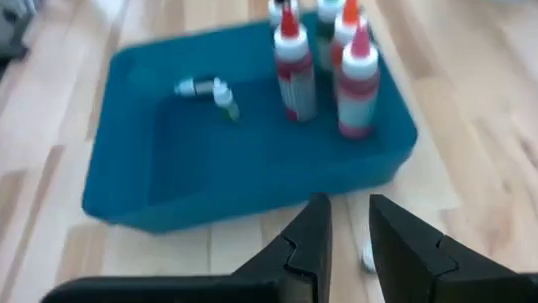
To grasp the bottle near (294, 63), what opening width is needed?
approx. 2.9 cm

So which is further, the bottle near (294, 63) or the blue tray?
the blue tray

